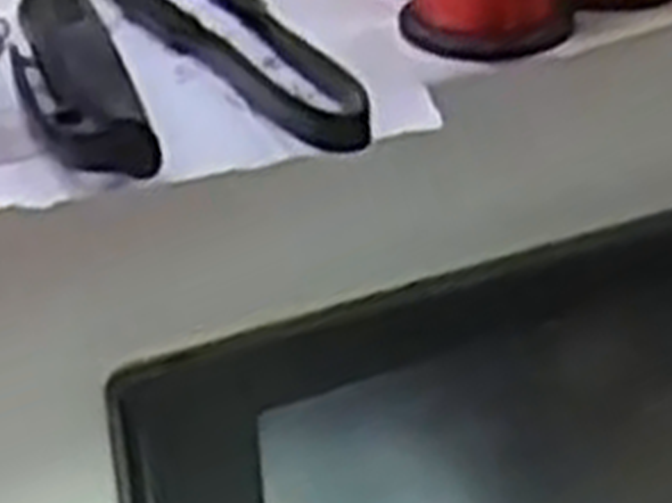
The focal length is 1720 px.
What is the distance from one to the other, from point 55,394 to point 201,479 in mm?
25

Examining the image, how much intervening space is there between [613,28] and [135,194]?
83 millimetres

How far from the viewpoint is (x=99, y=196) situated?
231mm

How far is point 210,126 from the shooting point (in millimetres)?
244

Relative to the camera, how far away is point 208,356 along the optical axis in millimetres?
256

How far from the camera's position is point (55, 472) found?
0.26 meters

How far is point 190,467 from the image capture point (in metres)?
0.26

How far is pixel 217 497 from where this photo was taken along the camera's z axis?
10.37 inches

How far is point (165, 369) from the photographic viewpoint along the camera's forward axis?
9.97 inches

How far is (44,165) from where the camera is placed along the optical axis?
23.3 cm

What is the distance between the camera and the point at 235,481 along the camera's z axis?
0.867 feet

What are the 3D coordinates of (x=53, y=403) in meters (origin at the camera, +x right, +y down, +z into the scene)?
(-0.041, 0.022, 0.255)

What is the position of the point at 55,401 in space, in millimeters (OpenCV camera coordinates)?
(-40, 22, 255)

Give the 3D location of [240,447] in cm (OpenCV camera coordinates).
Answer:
(-1.4, 2.9, 26.2)
